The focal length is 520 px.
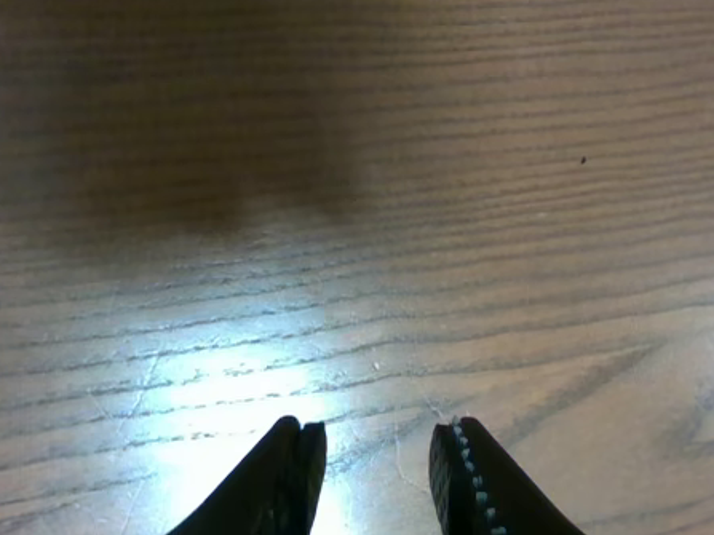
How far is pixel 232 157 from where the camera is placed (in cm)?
13.2

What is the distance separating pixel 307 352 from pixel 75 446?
0.065m

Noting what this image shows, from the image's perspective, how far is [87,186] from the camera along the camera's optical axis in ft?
0.410

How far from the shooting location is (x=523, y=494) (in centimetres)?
6.5

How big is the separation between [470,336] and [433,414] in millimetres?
28

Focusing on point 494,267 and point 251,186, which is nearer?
point 251,186

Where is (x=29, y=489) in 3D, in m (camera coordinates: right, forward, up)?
(-0.086, 0.139, -0.058)

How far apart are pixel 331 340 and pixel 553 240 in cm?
7.7

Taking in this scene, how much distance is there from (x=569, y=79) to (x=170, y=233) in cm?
12.1

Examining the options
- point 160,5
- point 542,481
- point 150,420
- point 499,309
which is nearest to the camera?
point 160,5

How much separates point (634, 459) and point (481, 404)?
7.7 centimetres

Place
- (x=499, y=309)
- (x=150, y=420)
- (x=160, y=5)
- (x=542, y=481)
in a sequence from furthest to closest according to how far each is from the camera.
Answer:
(x=542, y=481)
(x=499, y=309)
(x=150, y=420)
(x=160, y=5)

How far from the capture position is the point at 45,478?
0.456 ft

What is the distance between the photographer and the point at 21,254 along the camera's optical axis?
0.409ft

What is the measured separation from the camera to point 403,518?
173 millimetres

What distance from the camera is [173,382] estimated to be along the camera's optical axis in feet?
0.465

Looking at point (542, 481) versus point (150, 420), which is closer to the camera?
point (150, 420)

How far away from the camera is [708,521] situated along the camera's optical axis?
21.8cm

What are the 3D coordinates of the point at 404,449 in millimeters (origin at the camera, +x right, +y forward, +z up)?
(16, 167, -59)

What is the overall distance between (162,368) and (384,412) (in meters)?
0.066

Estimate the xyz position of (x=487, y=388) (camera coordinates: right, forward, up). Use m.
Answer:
(0.043, 0.170, -0.040)

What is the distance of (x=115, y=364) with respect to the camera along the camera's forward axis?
13.7 centimetres

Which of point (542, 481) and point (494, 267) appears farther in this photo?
point (542, 481)
